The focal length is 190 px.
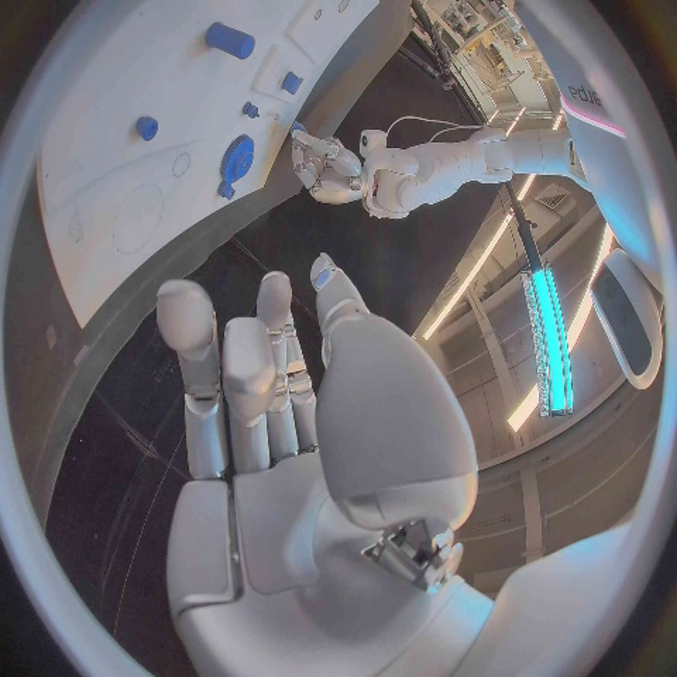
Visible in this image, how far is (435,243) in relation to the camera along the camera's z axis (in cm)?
111.2

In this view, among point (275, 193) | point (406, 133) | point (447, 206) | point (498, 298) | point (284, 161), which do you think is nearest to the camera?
point (284, 161)

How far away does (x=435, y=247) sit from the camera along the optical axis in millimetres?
1122

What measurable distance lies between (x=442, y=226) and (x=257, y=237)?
1.165m

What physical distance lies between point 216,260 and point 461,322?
125.55 inches

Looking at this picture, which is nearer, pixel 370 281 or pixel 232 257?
pixel 232 257

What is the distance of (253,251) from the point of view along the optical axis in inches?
37.46

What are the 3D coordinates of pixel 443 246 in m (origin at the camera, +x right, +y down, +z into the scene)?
(0.770, -0.508, 1.125)

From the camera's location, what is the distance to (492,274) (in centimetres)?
260.1

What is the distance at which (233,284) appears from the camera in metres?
0.834

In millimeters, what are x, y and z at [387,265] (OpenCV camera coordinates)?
(346, -362, 1132)

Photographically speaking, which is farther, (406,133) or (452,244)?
(452,244)

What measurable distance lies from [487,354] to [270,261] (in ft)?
8.901

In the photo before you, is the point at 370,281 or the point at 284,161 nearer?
the point at 284,161

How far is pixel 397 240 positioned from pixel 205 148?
1121mm

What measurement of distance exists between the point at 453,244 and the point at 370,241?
2.118 feet

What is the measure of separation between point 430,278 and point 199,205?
1.349 meters

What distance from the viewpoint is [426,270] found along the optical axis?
1.178m

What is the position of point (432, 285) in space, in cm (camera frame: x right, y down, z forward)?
(71.6, -30.0, 123.1)

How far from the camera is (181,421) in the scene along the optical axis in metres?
0.545

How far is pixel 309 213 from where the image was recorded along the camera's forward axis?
3.057 ft

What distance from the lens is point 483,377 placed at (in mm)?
2070

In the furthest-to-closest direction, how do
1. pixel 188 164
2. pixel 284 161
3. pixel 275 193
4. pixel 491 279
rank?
pixel 491 279
pixel 275 193
pixel 284 161
pixel 188 164
